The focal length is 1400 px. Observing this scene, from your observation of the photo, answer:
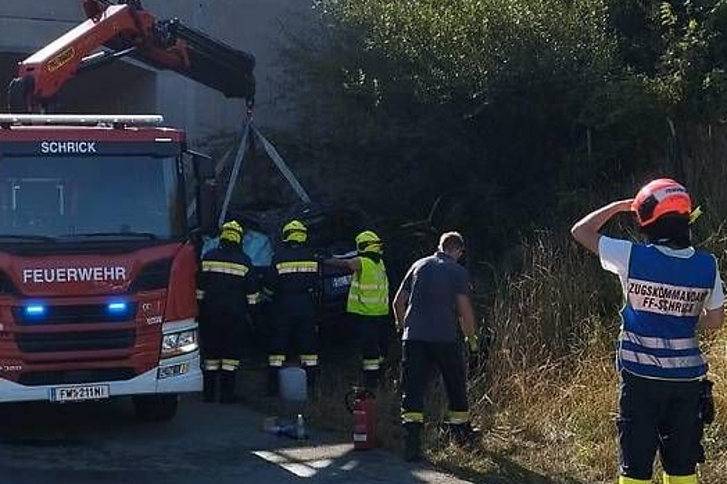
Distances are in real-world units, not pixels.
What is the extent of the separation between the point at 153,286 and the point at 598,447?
378cm

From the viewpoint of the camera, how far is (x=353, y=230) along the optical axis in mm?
16701

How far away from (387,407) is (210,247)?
2.73 metres

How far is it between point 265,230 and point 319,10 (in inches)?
149

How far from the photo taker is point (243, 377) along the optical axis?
14790mm

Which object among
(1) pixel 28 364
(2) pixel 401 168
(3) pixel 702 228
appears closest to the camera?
(1) pixel 28 364

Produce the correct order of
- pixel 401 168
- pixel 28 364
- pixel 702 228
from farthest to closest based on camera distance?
pixel 401 168
pixel 702 228
pixel 28 364

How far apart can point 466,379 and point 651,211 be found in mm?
4566

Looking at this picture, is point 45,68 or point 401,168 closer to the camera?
point 45,68

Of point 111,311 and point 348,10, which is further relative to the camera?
point 348,10

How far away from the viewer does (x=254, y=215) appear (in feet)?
54.1

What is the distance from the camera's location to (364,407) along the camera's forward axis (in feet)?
36.0

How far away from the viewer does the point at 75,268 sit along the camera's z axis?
36.1ft

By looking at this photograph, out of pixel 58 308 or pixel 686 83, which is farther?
pixel 686 83

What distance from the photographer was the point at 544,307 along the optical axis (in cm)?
1249

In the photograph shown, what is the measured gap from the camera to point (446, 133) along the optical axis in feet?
52.0

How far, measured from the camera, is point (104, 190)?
11528 mm

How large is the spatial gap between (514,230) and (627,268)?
26.5 ft

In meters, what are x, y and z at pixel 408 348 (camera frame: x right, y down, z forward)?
(0.33, 0.80, 10.62)

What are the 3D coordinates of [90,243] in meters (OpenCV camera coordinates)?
(-2.23, 0.01, 11.30)

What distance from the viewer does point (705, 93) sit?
1500cm

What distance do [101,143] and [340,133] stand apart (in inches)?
228

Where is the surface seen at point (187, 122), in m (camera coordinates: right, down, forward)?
(-2.45, -1.66, 19.36)
